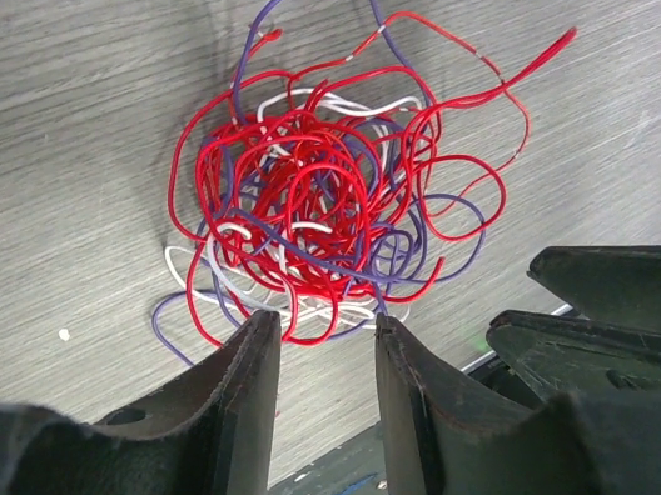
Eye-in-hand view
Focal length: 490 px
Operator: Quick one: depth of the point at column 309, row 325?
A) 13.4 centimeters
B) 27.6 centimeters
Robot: B
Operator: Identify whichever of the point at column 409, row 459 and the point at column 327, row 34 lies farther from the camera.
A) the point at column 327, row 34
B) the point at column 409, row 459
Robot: A
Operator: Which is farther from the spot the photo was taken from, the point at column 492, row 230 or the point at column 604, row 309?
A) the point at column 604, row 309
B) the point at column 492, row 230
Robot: B
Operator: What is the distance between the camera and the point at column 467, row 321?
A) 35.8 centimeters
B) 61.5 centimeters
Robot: A
